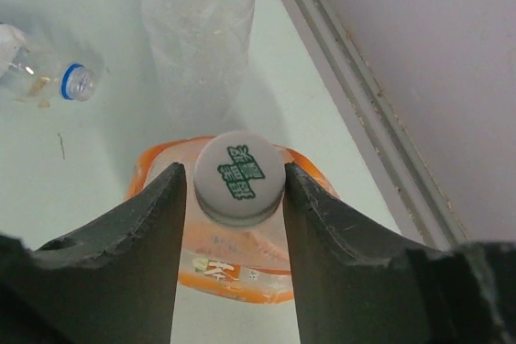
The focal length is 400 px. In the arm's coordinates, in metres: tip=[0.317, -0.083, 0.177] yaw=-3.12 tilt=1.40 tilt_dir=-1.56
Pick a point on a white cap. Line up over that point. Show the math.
White cap: pixel (238, 177)
Spot straight below the gripper: (233, 171)
Offset right in the picture: about 0.001 m
Offset up in the picture: about -0.013 m
Picture right, in the arm's axes = (cos(yaw), sin(yaw)) = (cos(-3.12), sin(-3.12)) = (-1.000, -0.022)
Picture up, in the arm's axes = (-sin(yaw), cos(yaw)) = (0.022, -1.000)
Move = offset right * picture right + offset up * picture up = 0.001 * (-1.000, -0.022) + (-0.013) * (0.022, -1.000) = (-0.001, 0.013) m
New position = tip + move = (0.317, -0.083) + (-0.001, 0.013) = (0.316, -0.070) m
Length of the move = sqrt((-0.001)^2 + 0.013^2) = 0.013 m
Lined up before the move (within 0.02 m)? 0.013 < 0.02, so yes
